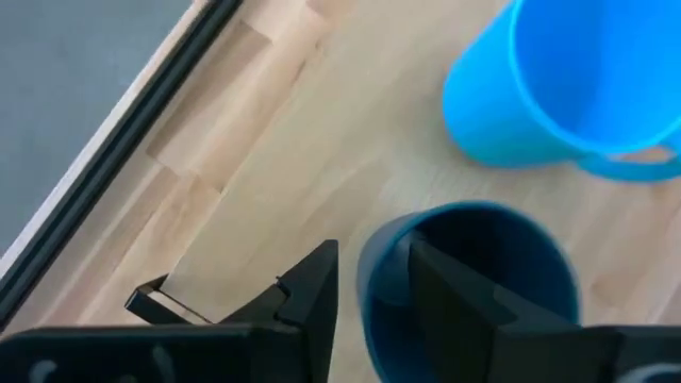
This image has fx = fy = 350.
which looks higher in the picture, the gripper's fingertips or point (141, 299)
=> The gripper's fingertips.
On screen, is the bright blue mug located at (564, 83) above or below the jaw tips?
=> Above.
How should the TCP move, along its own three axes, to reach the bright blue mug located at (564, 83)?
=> Right 4.6 in, then up 1.9 in, then forward 4.3 in.
